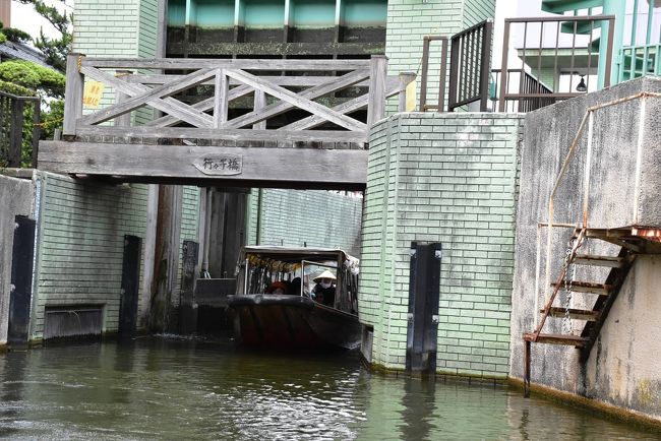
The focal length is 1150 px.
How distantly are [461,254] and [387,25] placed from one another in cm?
528

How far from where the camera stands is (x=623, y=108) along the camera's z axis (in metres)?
10.2

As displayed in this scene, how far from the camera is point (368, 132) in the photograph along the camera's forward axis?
53.4ft

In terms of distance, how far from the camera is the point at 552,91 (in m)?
15.0

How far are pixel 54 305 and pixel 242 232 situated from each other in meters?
9.83

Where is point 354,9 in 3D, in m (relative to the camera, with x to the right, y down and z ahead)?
(0.40, -3.57, 19.56)

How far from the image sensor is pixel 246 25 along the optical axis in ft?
66.2

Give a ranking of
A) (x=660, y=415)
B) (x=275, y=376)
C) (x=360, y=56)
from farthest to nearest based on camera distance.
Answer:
(x=360, y=56) > (x=275, y=376) > (x=660, y=415)

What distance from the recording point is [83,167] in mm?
17297

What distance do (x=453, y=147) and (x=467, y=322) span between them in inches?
86.8

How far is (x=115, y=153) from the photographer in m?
17.1

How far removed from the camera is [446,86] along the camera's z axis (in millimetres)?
17844

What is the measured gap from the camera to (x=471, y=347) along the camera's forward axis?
14.4m

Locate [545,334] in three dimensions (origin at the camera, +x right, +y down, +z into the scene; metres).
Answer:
(2.11, 1.12, 11.32)

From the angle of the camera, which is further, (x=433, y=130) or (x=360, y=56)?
(x=360, y=56)

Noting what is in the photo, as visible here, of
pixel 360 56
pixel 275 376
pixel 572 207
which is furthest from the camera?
pixel 360 56

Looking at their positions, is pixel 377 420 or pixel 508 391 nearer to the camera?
pixel 377 420

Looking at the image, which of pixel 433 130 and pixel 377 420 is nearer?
pixel 377 420

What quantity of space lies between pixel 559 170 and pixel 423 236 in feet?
7.62

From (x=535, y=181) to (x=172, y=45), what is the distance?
889cm

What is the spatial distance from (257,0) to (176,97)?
7.24 feet

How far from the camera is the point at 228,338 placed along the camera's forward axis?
2194 cm

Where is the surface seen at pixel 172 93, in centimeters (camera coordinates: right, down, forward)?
(-233, -187, 1705)
